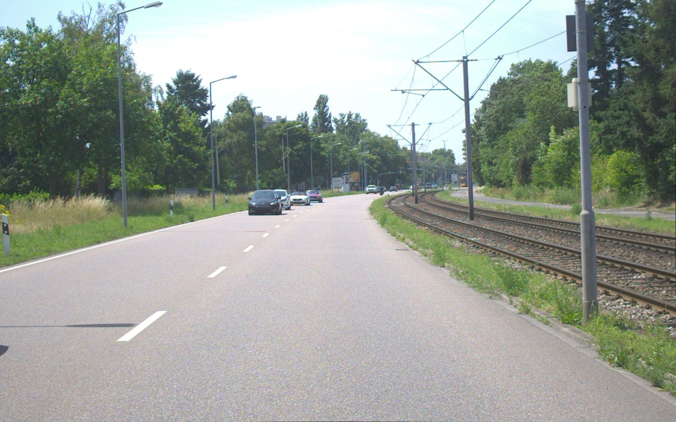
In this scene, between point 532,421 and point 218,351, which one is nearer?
point 532,421

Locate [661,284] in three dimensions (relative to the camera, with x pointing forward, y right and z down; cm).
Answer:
(1857, 501, 119)

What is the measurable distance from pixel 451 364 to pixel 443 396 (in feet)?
5.49

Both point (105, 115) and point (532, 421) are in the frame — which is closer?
point (532, 421)

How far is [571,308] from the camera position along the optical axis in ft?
45.4

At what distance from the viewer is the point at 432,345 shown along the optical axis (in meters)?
11.8

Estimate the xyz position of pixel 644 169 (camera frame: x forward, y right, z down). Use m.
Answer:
(72.62, 18.61, -2.23)

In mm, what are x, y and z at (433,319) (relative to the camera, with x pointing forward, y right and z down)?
(14156, 1153, 1311)

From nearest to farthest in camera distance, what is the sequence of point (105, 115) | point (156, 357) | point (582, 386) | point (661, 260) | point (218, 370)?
point (582, 386) → point (218, 370) → point (156, 357) → point (661, 260) → point (105, 115)

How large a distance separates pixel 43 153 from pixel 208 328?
57.0 meters

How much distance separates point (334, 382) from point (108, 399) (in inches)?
72.1

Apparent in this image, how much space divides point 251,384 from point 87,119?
198ft

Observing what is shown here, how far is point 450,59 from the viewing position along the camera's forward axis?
5445 cm

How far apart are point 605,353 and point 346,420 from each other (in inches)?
161

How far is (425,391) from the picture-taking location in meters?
9.06

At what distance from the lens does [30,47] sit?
66.9 metres

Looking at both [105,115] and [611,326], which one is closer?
[611,326]

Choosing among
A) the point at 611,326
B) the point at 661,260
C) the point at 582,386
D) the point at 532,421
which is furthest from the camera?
the point at 661,260

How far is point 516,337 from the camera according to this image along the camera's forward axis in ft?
40.5

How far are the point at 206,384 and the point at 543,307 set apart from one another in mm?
6551

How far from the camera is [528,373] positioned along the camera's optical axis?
390 inches

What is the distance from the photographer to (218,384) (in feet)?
30.8

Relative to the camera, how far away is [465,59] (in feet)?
179
